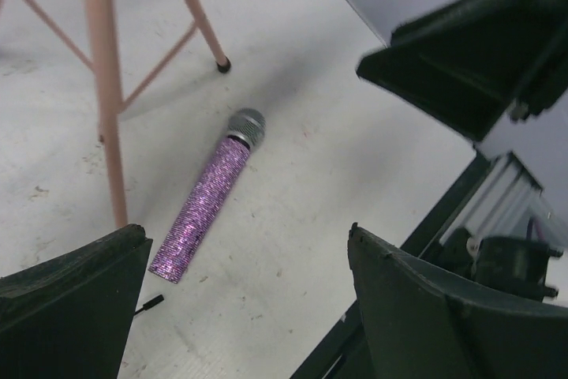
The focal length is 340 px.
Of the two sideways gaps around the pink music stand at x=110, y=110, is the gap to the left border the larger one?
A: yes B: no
B: no
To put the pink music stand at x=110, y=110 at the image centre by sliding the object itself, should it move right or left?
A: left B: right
B: right
